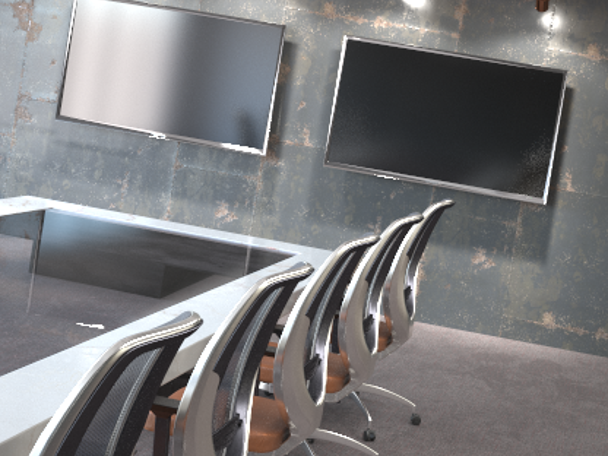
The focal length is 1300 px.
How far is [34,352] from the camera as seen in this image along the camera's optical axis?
398cm

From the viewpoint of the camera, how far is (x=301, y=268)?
11.8 feet

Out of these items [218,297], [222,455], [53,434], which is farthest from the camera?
[218,297]

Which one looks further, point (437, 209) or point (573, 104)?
point (573, 104)

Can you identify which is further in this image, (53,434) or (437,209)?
(437,209)

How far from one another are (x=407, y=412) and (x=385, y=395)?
0.29 m

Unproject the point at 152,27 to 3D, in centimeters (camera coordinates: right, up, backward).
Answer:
(-109, 147, -956)

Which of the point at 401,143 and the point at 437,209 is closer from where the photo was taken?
the point at 437,209

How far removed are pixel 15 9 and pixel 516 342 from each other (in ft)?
14.7

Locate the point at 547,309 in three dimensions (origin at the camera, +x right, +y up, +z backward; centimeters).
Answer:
(172, -58, -913)

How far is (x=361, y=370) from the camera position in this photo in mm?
5459

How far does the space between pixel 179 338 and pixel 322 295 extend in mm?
1769

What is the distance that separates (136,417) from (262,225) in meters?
6.67

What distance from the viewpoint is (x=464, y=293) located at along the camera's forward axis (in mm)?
9270

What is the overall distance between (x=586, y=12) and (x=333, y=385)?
4.48 meters

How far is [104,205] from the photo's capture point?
991cm

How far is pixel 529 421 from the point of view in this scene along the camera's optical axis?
699 cm

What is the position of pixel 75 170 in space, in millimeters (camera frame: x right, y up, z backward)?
(-1688, 439, -9934)

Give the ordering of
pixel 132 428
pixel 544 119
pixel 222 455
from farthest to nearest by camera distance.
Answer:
pixel 544 119 > pixel 222 455 > pixel 132 428

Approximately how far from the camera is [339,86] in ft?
30.3

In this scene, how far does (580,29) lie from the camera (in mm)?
8897

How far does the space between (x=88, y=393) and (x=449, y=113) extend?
6.77 meters

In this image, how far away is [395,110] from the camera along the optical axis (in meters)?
9.16
